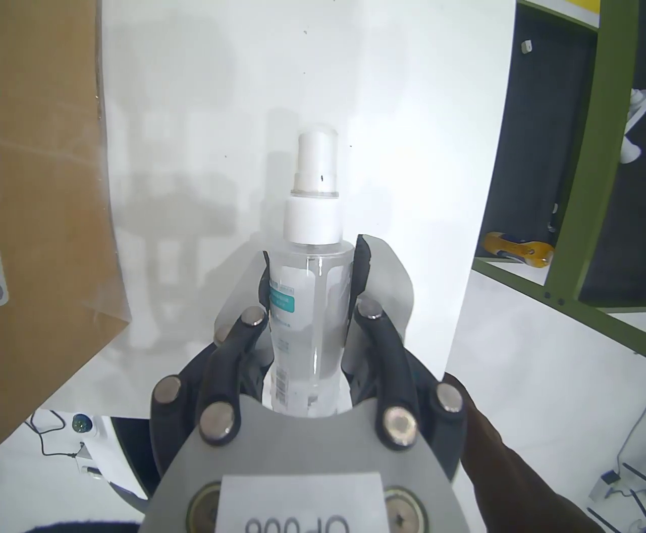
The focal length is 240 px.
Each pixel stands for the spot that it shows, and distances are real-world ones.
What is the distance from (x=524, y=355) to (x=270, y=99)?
1.29 metres

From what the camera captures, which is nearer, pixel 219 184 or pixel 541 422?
pixel 219 184

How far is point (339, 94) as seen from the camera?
136 millimetres

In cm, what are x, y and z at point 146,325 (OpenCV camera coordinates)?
(-12.2, 5.1, 16.8)

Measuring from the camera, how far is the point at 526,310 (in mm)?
897

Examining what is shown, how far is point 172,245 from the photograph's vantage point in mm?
154

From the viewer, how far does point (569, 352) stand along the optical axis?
3.099 ft

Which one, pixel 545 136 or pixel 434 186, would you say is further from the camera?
pixel 545 136

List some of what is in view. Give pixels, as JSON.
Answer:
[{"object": "clear spray bottle", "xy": [308, 312]}]

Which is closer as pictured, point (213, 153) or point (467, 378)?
point (213, 153)

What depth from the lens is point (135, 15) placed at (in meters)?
0.12

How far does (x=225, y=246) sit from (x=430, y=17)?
0.597ft

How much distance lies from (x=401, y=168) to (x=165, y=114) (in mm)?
143

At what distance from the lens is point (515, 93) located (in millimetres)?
583

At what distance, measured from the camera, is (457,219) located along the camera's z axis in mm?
161

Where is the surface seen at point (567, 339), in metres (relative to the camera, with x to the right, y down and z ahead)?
(1.061, 0.361, 0.935)

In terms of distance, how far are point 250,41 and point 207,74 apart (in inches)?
1.17

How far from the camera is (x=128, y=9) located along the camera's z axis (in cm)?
11.7
